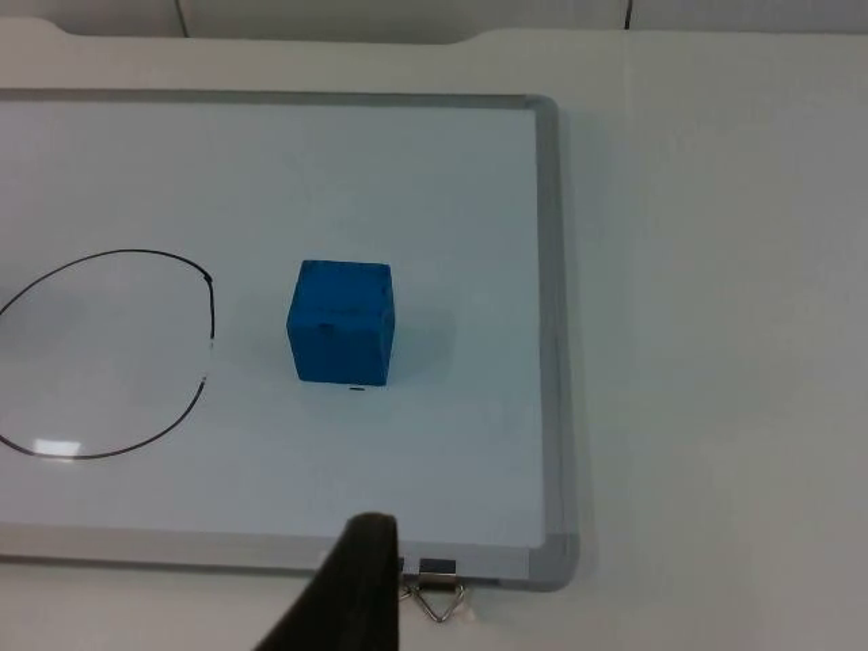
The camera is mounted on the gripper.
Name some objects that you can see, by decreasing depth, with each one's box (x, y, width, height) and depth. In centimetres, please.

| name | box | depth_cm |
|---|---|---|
| whiteboard | [0, 94, 575, 491] | 45.8 |
| blue cube | [288, 260, 107, 125] | 42.7 |

